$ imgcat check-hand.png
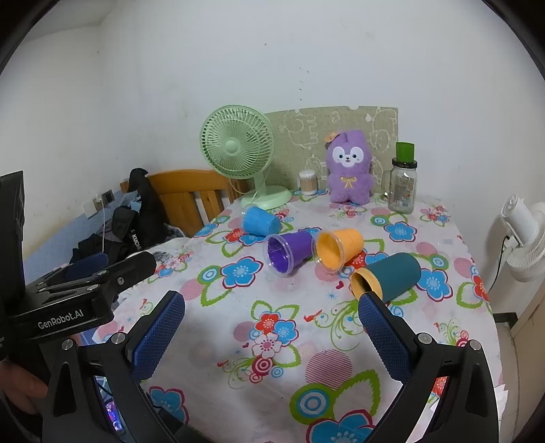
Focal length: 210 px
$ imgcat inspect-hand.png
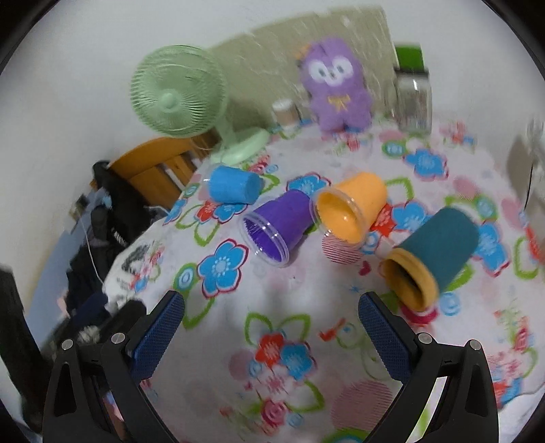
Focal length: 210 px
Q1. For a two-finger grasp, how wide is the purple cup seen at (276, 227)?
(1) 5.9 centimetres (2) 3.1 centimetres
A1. (1) 5.9 centimetres

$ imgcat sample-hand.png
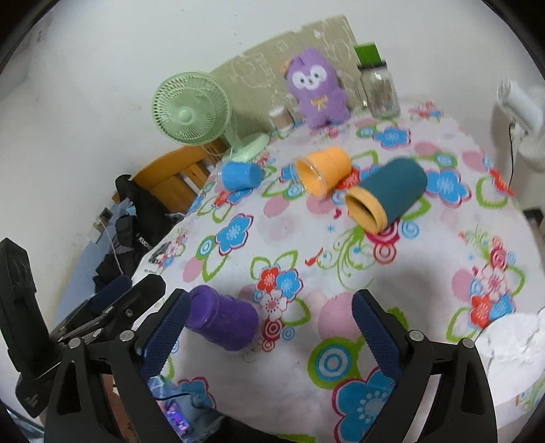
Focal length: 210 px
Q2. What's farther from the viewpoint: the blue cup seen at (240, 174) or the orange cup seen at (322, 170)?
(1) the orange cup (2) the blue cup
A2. (2) the blue cup

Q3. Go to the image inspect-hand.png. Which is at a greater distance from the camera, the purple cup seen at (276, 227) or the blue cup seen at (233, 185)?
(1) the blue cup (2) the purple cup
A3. (1) the blue cup

